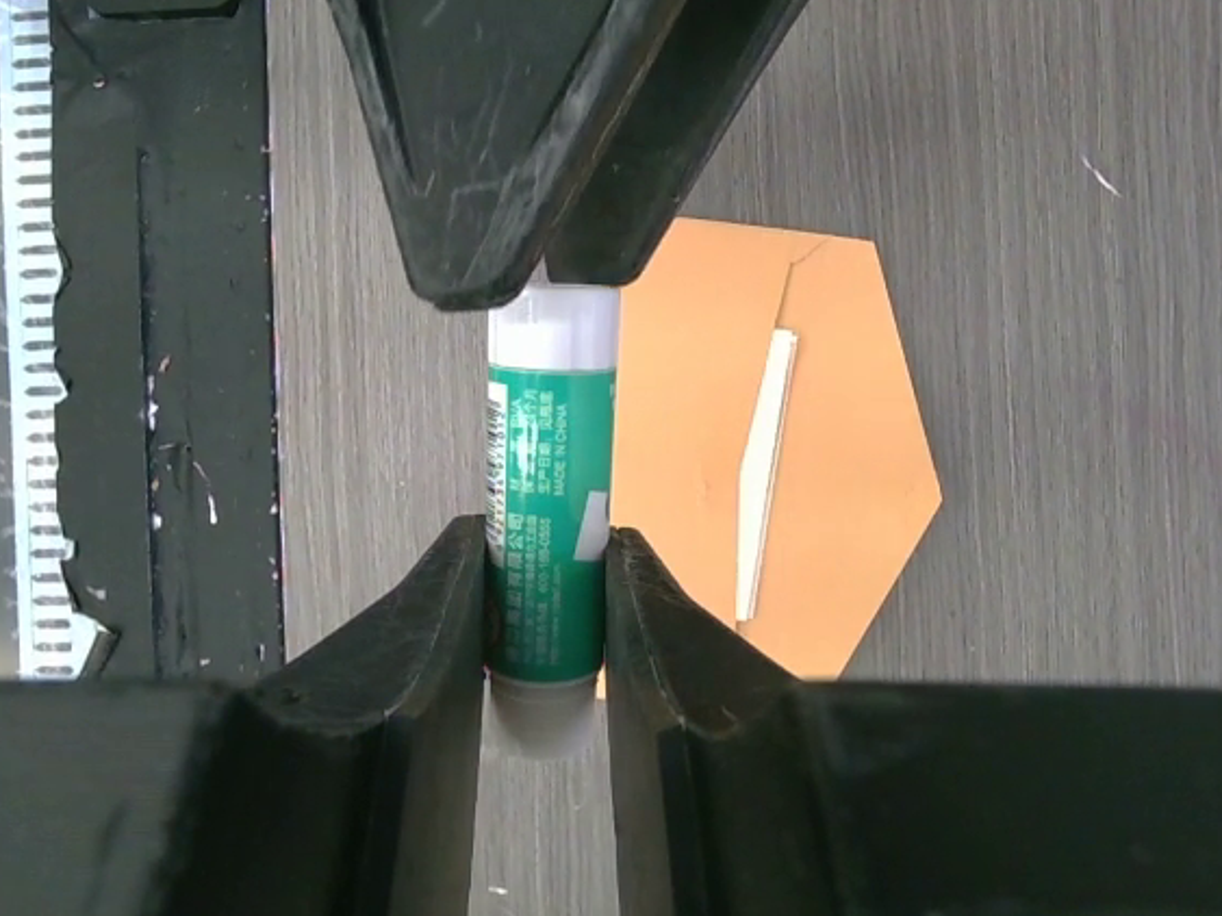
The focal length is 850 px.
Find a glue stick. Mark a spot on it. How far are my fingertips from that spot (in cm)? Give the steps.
Where the fingertips would meet: at (545, 547), depth ≈ 14.9 cm
Glue stick: at (550, 391), depth ≈ 12.1 cm
Forward = object depth - fingertip depth = 12.1 - 14.9 = -2.8 cm
Right of the fingertips ≈ 0.1 cm
Down from the fingertips ≈ -2.5 cm
Distance = sqrt(forward^2 + right^2 + down^2) = sqrt((-2.8)^2 + 0.1^2 + (-2.5)^2) = 3.8 cm
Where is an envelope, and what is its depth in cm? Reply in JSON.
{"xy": [854, 500], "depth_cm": 37.5}
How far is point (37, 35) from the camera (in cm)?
39.3
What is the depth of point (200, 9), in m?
0.384
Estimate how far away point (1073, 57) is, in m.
0.370
